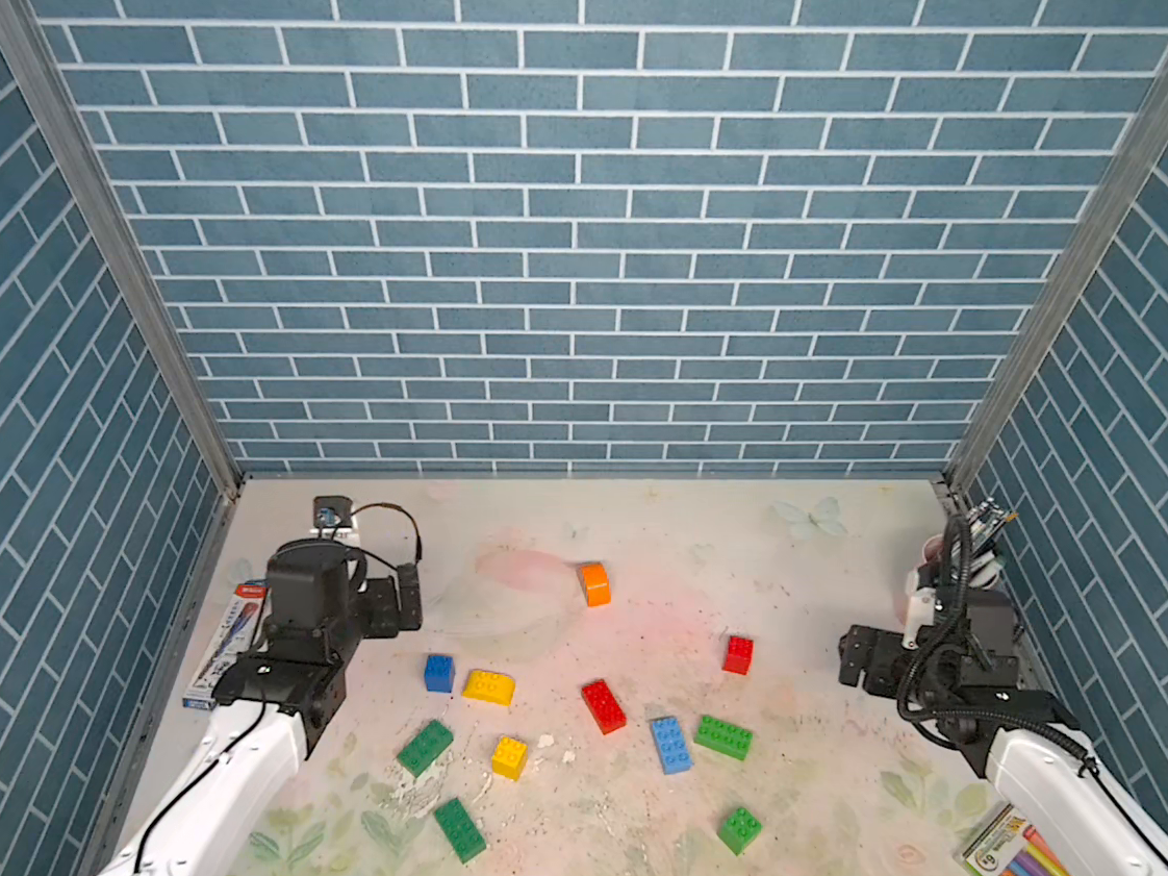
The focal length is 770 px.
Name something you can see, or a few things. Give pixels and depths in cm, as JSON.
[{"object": "green long lego", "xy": [454, 819], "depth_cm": 87.3}]
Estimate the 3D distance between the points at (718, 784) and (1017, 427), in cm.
70.5
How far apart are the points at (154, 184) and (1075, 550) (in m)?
1.232
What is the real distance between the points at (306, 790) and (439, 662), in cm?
21.4
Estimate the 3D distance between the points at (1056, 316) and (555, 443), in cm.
71.6
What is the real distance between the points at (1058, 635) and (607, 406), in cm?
70.3
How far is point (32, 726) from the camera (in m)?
0.815
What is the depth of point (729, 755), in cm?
93.4
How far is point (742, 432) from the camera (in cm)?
120.1
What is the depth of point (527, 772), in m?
0.920
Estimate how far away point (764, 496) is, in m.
1.222
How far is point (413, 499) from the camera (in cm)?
122.3
